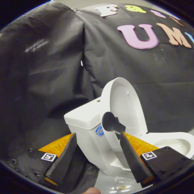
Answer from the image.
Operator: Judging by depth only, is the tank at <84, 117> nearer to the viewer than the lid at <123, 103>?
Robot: yep
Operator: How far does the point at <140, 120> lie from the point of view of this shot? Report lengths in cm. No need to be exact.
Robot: 48 centimeters
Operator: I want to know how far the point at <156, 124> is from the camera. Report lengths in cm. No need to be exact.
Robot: 63 centimeters
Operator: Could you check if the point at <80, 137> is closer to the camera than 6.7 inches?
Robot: nope
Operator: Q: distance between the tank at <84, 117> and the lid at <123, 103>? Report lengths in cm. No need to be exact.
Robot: 24 centimeters
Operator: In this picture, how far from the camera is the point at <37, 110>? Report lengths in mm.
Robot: 294 millimeters
